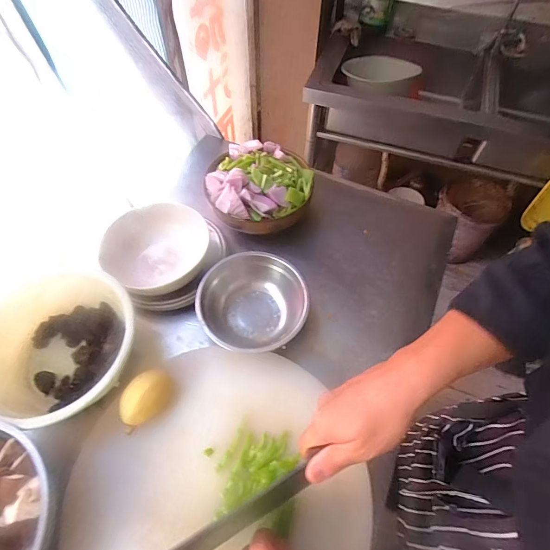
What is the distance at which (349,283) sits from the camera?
62.3 centimetres

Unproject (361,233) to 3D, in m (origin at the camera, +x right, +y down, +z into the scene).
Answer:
(0.168, -0.081, 0.696)

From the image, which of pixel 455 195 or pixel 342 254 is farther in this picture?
pixel 455 195

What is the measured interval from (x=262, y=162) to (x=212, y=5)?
0.773 meters

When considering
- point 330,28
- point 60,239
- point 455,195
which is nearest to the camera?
point 60,239

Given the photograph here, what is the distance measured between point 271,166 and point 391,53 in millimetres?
1070

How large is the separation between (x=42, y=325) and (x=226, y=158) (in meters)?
0.419

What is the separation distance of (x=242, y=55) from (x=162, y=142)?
790mm

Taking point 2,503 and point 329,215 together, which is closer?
point 2,503

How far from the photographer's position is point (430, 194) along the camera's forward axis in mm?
1888

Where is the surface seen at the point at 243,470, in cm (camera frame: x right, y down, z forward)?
(-4.0, 24.6, 45.0)

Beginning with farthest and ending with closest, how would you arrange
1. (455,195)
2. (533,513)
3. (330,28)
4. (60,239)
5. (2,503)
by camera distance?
1. (455,195)
2. (330,28)
3. (60,239)
4. (2,503)
5. (533,513)

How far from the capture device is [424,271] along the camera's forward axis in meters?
0.638

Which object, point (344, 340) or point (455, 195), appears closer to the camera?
point (344, 340)

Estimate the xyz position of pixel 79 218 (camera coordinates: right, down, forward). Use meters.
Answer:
(-0.449, -0.131, 0.820)

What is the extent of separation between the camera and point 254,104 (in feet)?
5.305

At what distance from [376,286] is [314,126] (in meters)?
0.876

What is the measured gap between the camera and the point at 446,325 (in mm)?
356

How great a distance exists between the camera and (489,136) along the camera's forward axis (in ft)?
3.786

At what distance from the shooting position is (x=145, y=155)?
0.848 meters

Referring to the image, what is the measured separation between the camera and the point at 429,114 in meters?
1.086

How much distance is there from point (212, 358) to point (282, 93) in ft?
4.625

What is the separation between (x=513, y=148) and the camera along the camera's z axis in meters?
1.187
